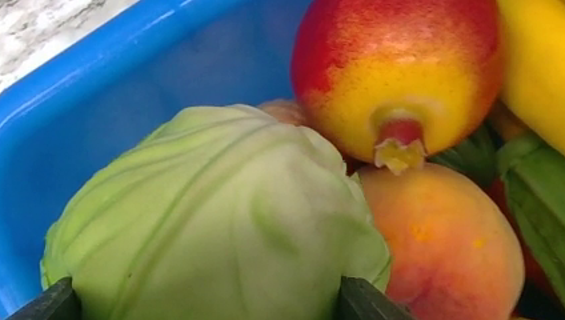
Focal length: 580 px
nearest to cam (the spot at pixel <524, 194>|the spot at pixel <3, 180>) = The spot at pixel <3, 180>.
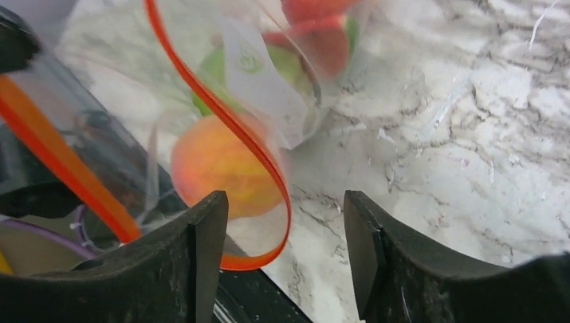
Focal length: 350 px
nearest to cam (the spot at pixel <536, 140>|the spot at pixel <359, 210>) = The spot at pixel <359, 210>.
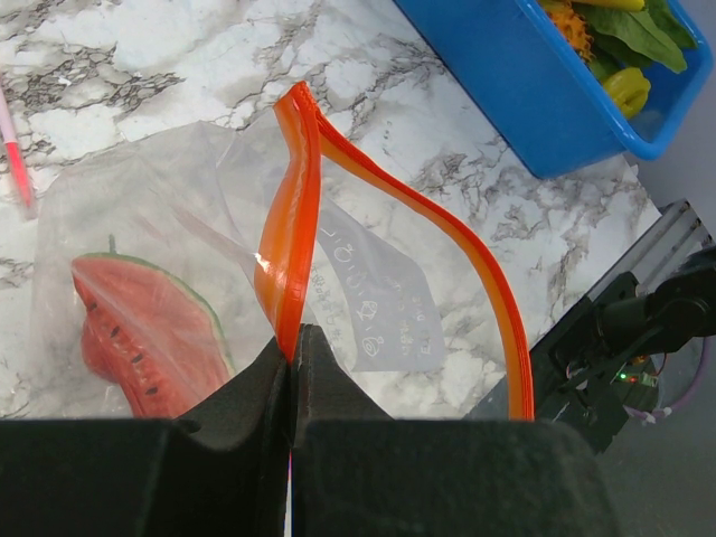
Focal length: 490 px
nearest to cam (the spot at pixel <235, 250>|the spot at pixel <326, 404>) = The spot at pixel <326, 404>.
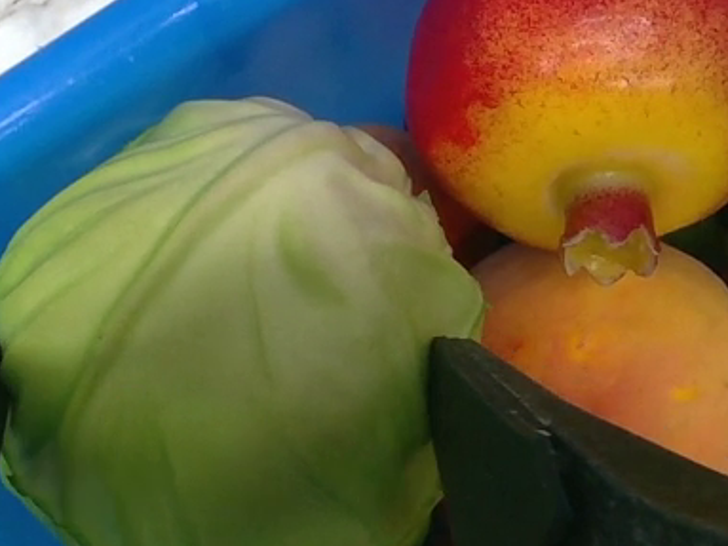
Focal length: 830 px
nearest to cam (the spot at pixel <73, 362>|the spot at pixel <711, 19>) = The spot at pixel <73, 362>.
